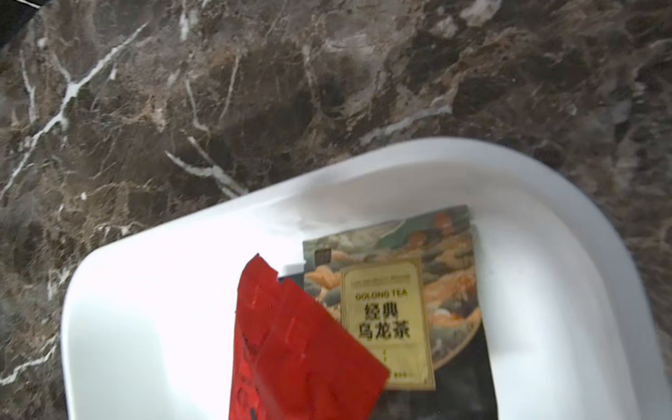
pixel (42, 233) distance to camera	30.2 cm.
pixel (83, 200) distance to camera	27.7 cm.
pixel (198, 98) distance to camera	22.8 cm.
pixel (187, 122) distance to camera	23.1 cm.
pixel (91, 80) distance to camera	27.6 cm.
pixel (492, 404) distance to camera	13.7 cm.
